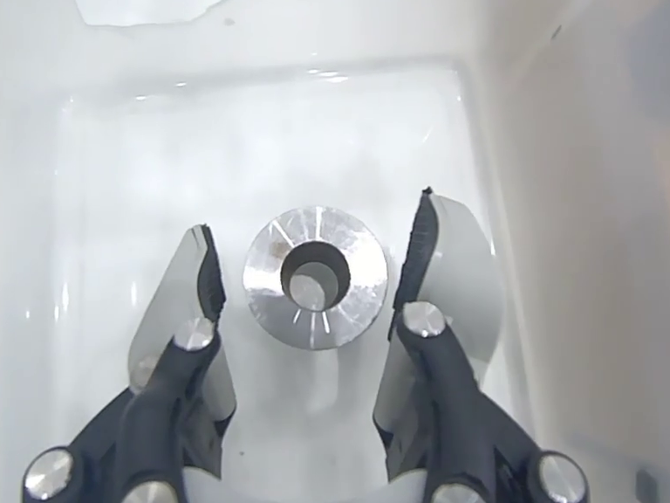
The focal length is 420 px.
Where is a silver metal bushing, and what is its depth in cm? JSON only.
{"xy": [316, 272], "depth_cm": 11.9}
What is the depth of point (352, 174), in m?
0.168
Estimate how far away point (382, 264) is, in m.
0.110
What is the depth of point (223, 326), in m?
0.156
